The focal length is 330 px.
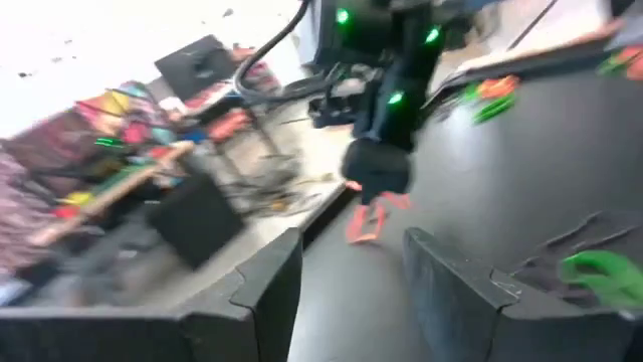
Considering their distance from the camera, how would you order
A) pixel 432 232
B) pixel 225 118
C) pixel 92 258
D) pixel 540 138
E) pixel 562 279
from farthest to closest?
pixel 225 118 > pixel 92 258 > pixel 540 138 > pixel 432 232 > pixel 562 279

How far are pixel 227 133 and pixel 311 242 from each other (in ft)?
10.219

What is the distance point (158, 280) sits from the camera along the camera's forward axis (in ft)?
9.209

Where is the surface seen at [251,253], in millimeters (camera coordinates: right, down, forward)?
(-528, 506, 2364)

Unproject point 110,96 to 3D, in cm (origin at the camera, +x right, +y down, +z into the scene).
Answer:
(-186.2, -76.5, 279.9)

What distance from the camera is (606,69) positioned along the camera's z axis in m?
0.465

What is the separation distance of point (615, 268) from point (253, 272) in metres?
0.286

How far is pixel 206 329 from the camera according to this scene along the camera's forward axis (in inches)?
1.54

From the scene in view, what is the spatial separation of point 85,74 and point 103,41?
33.7 centimetres

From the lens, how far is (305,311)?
1.196 feet

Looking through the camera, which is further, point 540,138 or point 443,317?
point 540,138

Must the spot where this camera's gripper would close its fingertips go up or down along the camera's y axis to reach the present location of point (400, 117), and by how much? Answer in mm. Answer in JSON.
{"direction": "up", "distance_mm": 83}

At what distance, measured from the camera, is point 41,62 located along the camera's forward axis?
2.668m

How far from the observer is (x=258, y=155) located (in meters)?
3.682

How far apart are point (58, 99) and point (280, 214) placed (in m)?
2.130

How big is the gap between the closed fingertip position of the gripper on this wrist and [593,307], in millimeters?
222

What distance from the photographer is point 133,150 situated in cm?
288.8

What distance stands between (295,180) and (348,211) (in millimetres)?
2643

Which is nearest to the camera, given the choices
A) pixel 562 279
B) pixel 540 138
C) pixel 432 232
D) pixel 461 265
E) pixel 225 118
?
pixel 461 265

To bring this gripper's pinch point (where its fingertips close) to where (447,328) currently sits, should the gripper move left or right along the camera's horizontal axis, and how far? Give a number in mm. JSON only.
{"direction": "right", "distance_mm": 19}

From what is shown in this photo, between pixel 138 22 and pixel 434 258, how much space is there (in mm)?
3675

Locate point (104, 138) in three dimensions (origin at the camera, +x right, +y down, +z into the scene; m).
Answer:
(-1.894, -0.396, 2.783)

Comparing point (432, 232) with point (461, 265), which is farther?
point (432, 232)

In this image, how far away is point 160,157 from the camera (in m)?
2.774

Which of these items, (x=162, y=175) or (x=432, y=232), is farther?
(x=162, y=175)

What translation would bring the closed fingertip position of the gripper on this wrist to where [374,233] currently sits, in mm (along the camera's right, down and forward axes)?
(54, 45, 311)

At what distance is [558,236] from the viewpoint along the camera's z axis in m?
0.283
